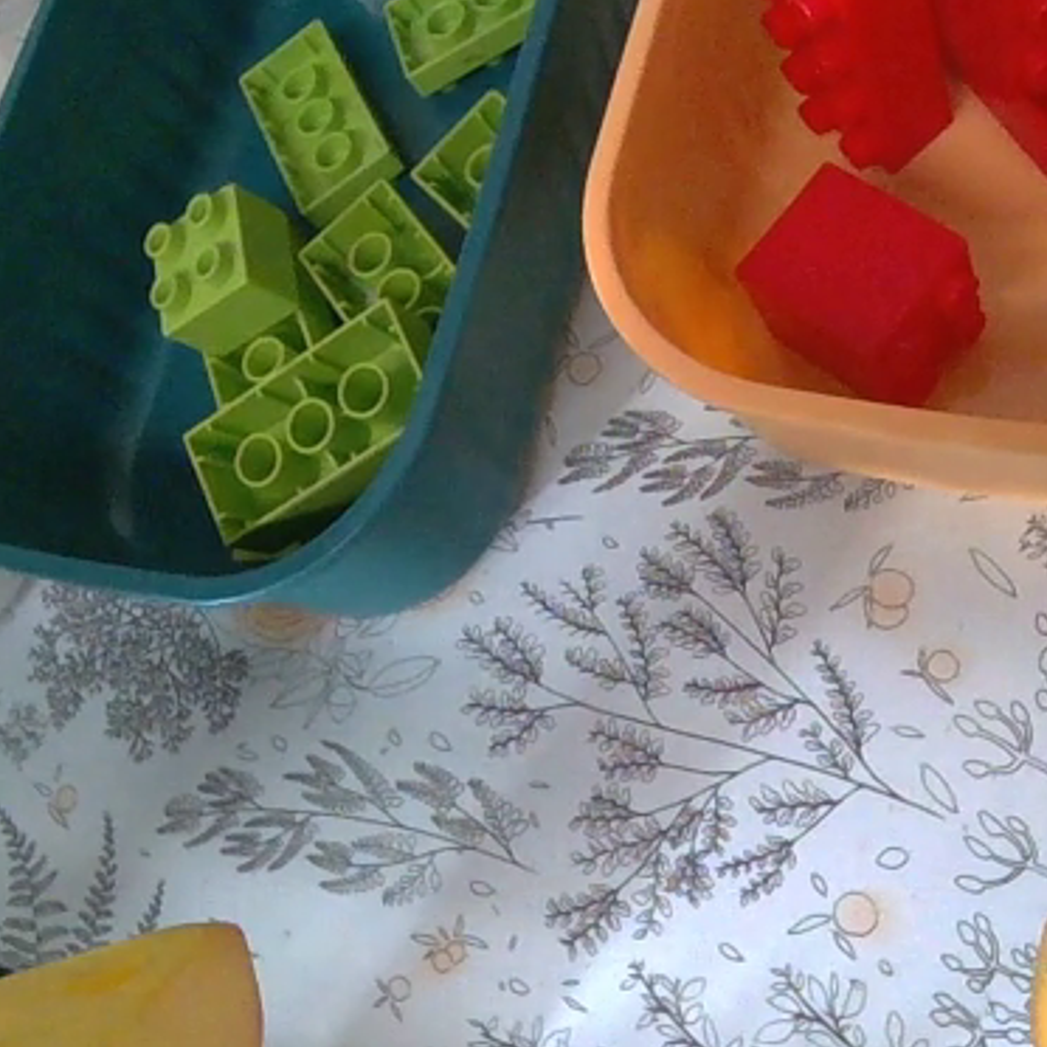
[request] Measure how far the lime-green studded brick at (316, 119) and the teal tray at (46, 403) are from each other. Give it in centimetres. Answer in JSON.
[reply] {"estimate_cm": 11.5}
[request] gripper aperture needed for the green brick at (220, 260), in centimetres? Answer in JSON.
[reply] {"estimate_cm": 4.0}
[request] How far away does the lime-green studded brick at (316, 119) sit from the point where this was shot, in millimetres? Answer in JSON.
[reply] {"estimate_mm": 329}
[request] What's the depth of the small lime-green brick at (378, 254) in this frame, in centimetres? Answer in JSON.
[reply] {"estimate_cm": 29.4}
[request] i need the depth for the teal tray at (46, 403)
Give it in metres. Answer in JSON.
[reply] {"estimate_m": 0.309}
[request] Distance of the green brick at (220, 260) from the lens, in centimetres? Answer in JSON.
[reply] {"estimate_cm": 27.4}
